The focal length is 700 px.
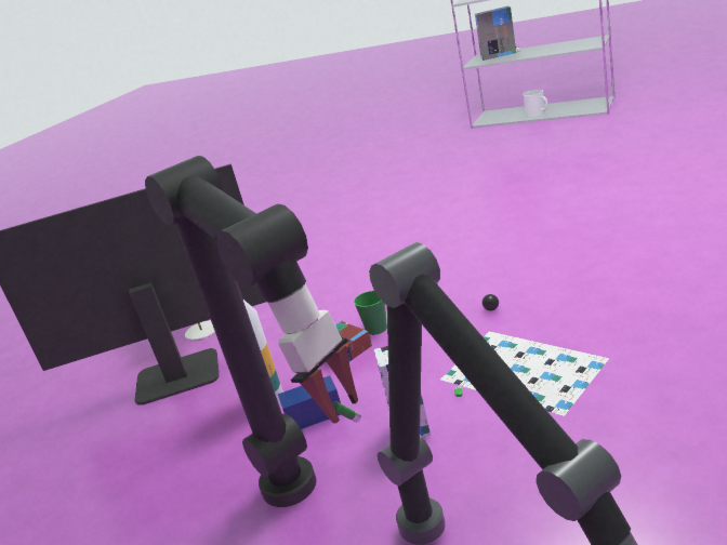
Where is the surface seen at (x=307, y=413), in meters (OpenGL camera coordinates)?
(-0.122, -0.306, -1.520)

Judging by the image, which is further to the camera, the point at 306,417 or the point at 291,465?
the point at 306,417

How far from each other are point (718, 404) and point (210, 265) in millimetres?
963

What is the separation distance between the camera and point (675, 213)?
80.69 inches

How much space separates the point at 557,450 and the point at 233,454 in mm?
900

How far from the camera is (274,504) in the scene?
1.328 metres

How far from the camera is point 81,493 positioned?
4.909 ft

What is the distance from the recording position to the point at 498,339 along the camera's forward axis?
5.498ft

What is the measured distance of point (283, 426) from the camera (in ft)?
4.263

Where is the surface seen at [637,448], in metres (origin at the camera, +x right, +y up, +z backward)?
(0.490, -0.315, -1.272)

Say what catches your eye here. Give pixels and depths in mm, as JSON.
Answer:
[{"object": "monitor", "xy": [108, 288], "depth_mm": 1701}, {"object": "cup", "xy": [371, 313], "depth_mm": 1775}]

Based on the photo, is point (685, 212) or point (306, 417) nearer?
point (306, 417)

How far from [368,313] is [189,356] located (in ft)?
1.701

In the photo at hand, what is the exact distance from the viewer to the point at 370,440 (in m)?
1.448

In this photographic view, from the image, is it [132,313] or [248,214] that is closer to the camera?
[248,214]

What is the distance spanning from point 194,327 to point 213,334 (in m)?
0.088

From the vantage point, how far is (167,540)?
51.89 inches

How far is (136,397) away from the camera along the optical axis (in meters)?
1.777
